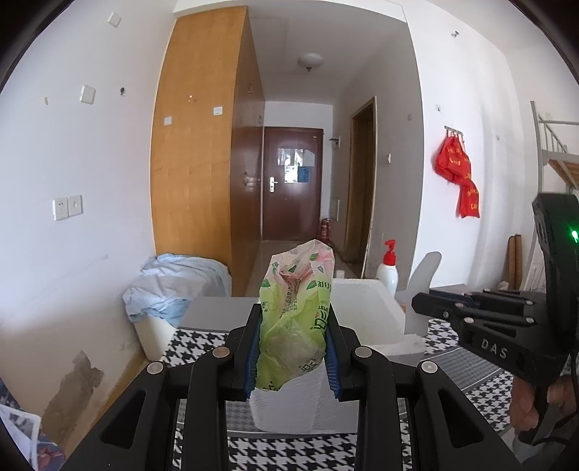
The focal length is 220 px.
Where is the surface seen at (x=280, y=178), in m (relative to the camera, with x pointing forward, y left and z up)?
(3.716, 0.175, 1.279)

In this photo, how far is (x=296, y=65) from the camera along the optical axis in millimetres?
1992

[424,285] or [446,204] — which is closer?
[424,285]

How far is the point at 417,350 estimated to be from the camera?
17.2 centimetres

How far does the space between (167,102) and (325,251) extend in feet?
5.39

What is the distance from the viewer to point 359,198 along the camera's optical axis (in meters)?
2.75

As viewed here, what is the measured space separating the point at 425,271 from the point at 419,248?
1.44 m

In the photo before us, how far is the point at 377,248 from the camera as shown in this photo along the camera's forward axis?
80.16 inches

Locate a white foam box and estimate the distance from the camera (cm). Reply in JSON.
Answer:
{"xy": [366, 308], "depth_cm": 31.5}

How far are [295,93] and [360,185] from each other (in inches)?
74.25

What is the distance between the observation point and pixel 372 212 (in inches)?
83.71

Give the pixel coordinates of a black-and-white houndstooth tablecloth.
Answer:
[470, 373]

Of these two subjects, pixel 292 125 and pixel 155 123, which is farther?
pixel 292 125

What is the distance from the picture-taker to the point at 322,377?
0.18 m

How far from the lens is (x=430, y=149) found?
1.19 m

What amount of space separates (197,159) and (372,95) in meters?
1.90

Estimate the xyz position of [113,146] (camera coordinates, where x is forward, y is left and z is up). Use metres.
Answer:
(0.795, 0.943, 0.560)

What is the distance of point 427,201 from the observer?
1298 mm

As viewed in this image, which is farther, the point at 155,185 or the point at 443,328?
the point at 155,185
